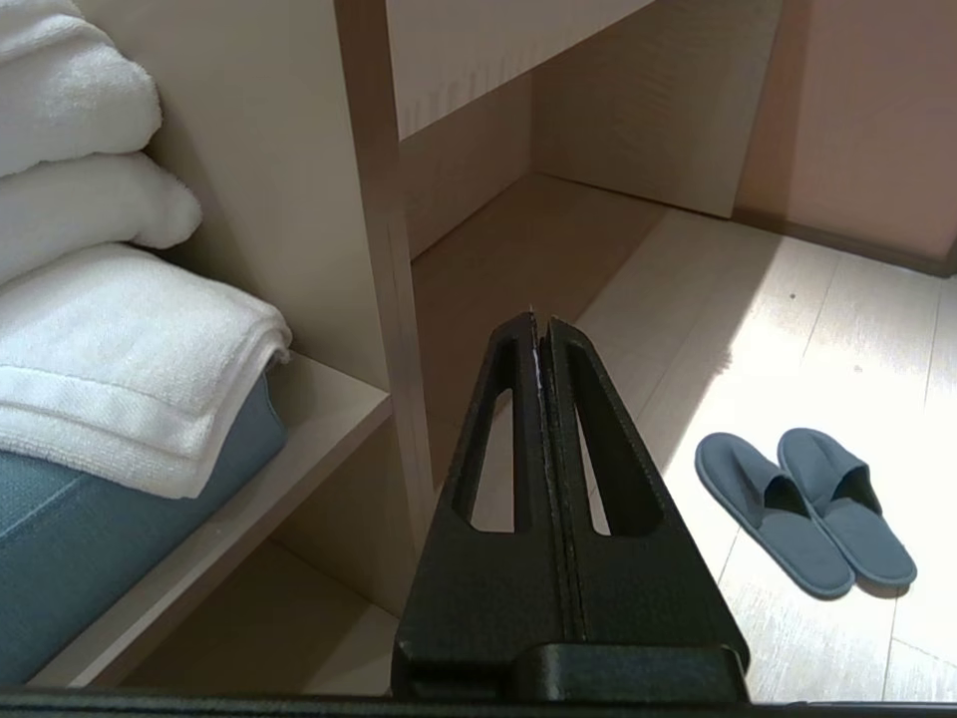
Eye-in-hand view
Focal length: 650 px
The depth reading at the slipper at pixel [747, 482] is 89.5 cm.
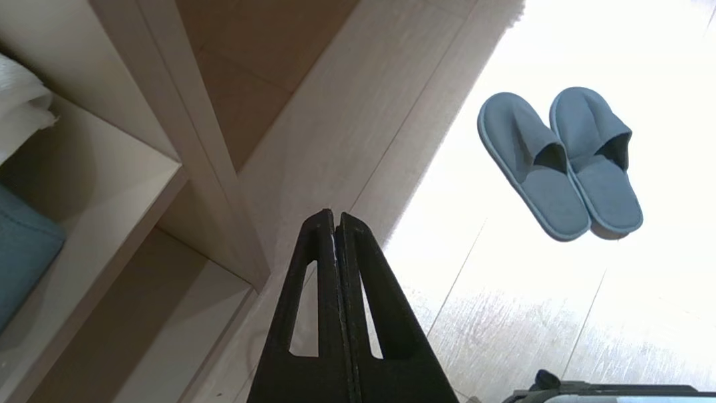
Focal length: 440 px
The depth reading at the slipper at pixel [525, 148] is 68.4 cm.
